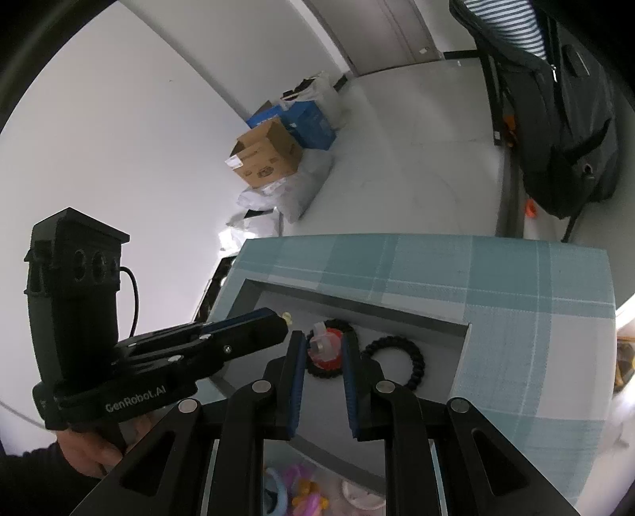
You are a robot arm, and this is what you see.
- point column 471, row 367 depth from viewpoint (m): 0.14
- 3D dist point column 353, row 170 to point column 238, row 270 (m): 0.87
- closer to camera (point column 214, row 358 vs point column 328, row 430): point column 214, row 358
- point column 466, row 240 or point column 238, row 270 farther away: point column 238, row 270
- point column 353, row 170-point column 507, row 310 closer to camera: point column 507, row 310
